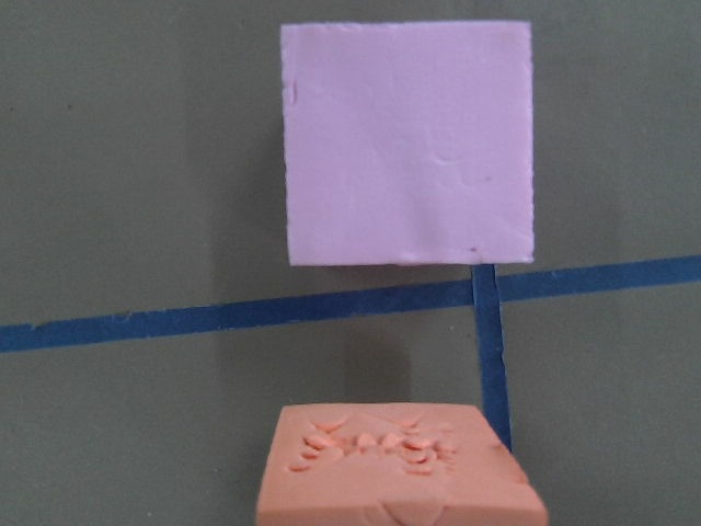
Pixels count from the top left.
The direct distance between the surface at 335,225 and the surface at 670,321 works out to 14.2 cm.
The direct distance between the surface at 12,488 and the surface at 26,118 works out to 13.7 cm.
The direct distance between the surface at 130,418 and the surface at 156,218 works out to 7.5 cm.
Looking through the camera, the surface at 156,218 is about 18.5 cm away.
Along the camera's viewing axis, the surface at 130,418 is 18.9 cm out.
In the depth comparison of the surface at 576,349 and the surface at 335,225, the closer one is the surface at 335,225.
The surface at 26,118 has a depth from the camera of 18.1 cm.
